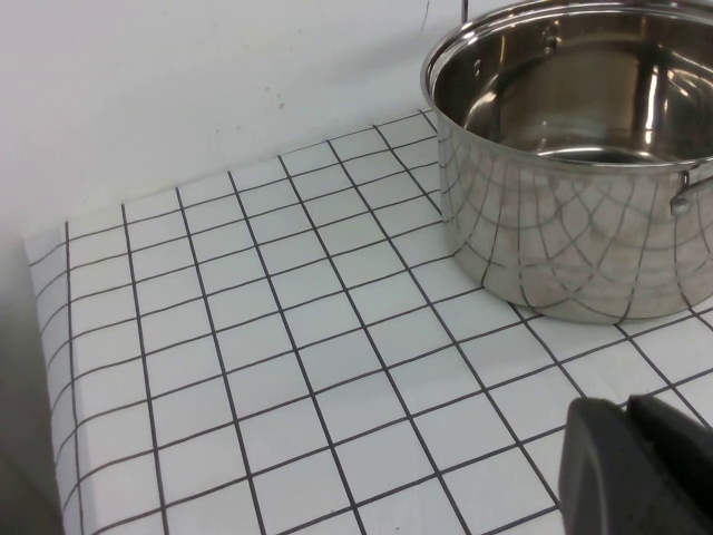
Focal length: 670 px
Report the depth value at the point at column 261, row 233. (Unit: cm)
53 centimetres.
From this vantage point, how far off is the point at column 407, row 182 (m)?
0.56 metres.
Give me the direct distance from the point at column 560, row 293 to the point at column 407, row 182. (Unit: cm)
19 centimetres.
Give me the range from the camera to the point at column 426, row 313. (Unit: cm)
45 centimetres.
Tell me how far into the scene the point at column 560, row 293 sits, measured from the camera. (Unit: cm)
41 centimetres.
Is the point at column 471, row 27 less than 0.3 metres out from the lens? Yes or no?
No.
